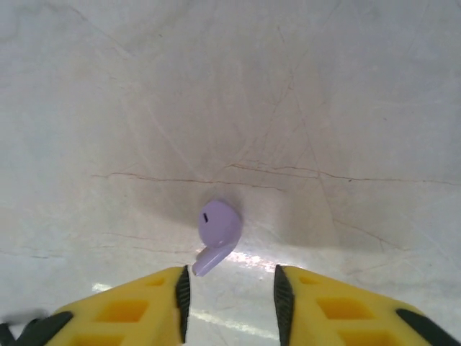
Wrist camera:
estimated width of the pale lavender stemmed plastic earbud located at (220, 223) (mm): 13
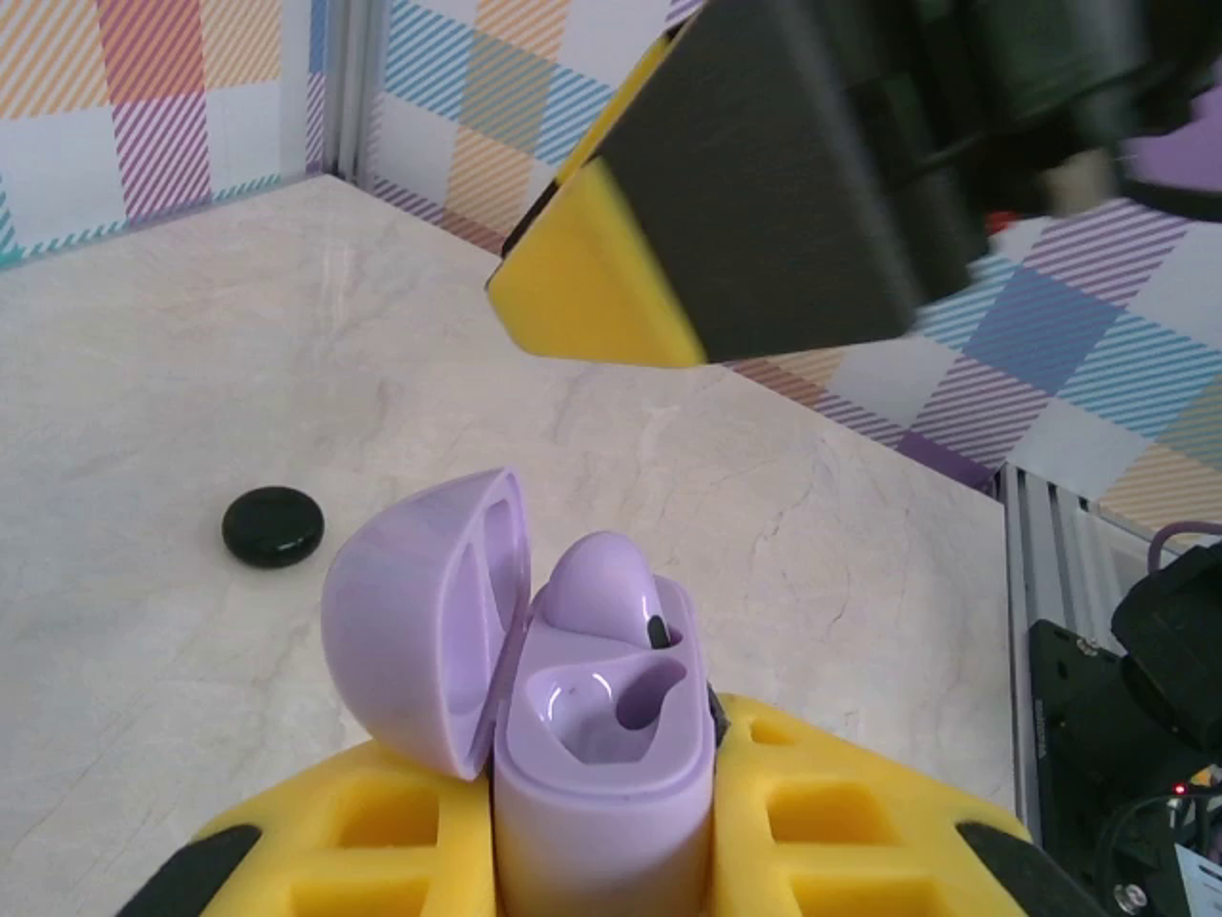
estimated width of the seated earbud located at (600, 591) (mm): 12
